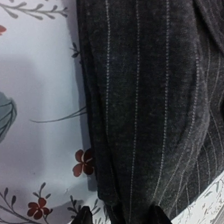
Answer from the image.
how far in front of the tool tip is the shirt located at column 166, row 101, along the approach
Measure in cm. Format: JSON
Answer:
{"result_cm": 0.7}
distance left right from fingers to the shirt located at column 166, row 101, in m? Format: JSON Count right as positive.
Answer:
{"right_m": 0.018}
